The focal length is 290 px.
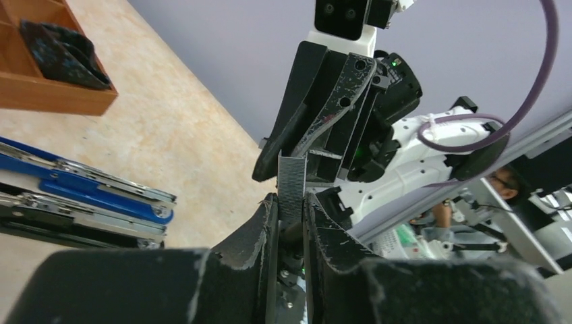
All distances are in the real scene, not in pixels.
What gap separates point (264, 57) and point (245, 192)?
37.0cm

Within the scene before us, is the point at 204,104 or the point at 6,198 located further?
the point at 204,104

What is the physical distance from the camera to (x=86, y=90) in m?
0.365

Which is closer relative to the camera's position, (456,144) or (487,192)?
(456,144)

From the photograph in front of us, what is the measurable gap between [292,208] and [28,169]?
301mm

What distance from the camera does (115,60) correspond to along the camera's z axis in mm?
526

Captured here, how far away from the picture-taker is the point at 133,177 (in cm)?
40.0

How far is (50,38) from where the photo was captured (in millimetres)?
317

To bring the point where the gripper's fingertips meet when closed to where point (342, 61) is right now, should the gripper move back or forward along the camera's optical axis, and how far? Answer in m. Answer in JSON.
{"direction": "forward", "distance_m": 0.070}

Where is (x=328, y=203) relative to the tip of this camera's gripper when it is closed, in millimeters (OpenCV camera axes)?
(67, 54, 366)

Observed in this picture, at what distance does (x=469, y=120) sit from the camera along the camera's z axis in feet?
1.425

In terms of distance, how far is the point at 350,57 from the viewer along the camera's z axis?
0.700ft

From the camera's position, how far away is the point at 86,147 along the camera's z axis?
37.1cm

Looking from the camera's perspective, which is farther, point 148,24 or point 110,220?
point 148,24

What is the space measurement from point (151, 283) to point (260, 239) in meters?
0.054

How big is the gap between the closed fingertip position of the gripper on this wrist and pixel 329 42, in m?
0.152

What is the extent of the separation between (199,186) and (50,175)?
221 mm

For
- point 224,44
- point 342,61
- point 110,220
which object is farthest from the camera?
point 224,44

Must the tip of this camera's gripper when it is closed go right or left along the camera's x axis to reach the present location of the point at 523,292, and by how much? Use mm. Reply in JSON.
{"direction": "right", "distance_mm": 25}

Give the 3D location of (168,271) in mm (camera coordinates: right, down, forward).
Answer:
(-15, 13, 35)

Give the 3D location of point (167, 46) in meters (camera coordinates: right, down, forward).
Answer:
(-0.306, -0.288, 0.720)

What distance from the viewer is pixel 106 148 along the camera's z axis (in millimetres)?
396

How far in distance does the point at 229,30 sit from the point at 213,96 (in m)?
0.176

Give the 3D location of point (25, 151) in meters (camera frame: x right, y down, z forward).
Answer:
(-0.266, -0.011, 0.289)

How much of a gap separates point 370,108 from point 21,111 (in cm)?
39.0

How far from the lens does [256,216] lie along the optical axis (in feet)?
0.373

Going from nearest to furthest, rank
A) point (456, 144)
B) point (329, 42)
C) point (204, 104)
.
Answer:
1. point (329, 42)
2. point (456, 144)
3. point (204, 104)
